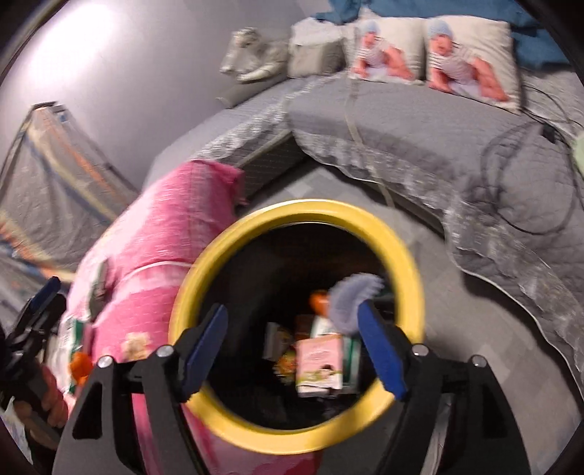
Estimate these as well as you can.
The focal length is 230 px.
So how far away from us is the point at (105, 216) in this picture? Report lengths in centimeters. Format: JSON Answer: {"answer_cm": 120.5}
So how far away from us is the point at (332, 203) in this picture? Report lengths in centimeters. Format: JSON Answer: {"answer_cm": 24.3}
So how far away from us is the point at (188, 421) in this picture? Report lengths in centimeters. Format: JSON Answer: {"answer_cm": 17.1}
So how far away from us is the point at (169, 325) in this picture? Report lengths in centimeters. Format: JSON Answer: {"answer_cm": 24.7}
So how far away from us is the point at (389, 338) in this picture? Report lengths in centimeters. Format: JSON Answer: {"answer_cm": 8.2}
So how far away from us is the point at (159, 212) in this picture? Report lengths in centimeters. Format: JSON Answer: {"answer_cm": 39.5}
